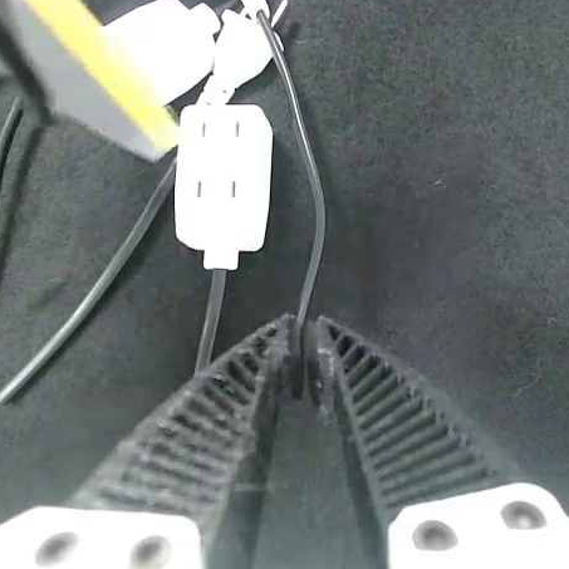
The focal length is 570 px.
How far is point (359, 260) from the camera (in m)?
0.203
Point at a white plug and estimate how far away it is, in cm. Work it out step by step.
Pixel: (222, 182)
Endpoints: (217, 268), (227, 105)
Apparent size = sqrt((227 - 217)^2 + (268 - 105)^2) = 163 px
True size: about 5.6 cm
Distance = focal length * true size / apparent size = 570 * 5.6 / 163 = 19.6 cm
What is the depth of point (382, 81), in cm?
21.8
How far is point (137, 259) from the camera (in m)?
0.208
